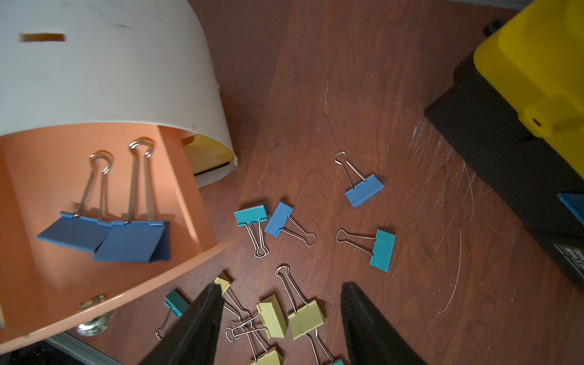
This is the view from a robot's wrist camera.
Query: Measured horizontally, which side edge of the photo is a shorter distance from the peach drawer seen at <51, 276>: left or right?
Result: left
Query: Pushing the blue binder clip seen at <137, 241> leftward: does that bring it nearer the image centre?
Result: no
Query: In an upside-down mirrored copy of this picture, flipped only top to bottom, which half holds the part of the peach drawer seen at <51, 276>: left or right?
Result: left
